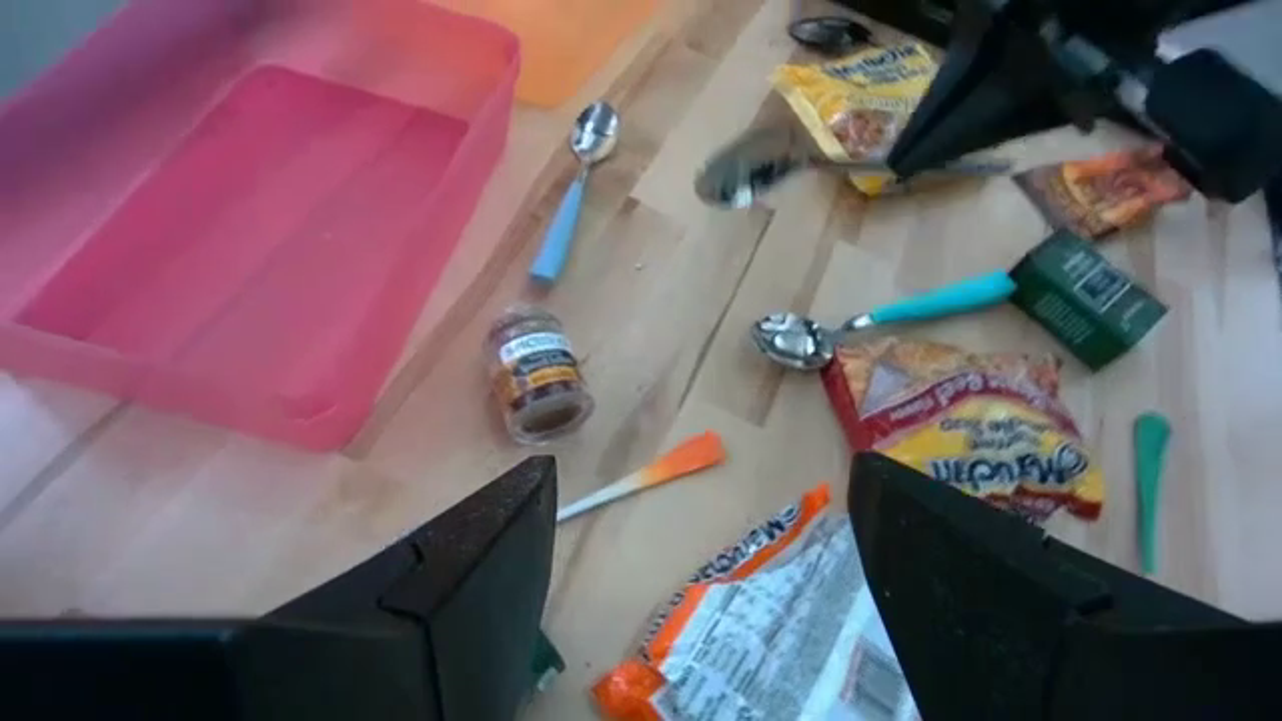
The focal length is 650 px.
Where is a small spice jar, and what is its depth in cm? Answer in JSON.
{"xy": [535, 379], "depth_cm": 28.7}
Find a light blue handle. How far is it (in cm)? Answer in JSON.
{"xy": [982, 291], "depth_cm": 40.3}
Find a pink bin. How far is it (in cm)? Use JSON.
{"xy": [251, 149], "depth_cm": 37.5}
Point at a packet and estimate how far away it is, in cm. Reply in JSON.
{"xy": [958, 411], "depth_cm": 31.7}
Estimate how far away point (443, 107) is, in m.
0.416
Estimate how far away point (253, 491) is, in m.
0.280
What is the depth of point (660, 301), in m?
0.371
